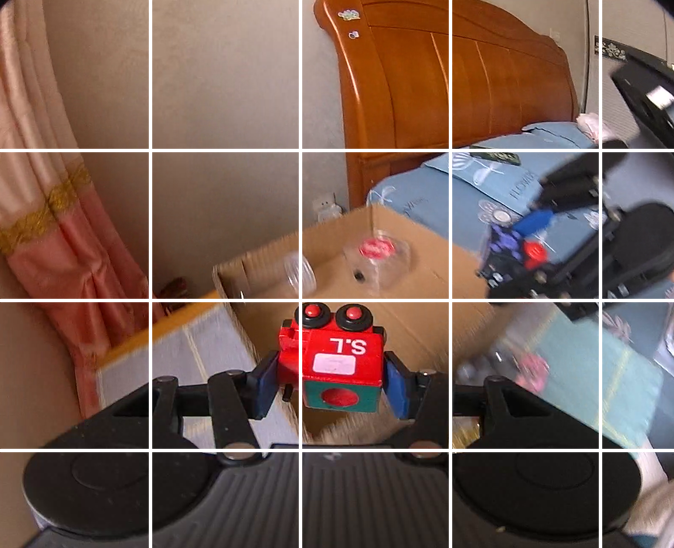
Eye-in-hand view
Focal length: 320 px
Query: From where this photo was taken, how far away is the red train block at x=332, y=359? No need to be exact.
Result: About 13 centimetres.
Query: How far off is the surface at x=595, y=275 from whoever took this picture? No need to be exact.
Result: About 12 centimetres.
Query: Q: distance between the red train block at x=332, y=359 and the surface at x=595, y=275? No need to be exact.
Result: About 14 centimetres.
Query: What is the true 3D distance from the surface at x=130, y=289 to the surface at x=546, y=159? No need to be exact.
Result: About 128 centimetres.
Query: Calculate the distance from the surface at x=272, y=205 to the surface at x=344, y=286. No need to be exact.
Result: About 67 centimetres.
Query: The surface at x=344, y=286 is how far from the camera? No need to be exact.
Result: About 41 centimetres.
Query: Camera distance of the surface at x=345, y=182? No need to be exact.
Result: About 110 centimetres.
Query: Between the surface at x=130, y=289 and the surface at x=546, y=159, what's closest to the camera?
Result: The surface at x=130, y=289.
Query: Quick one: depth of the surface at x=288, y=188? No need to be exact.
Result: About 99 centimetres.
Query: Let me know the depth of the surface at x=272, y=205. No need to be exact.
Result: About 99 centimetres.
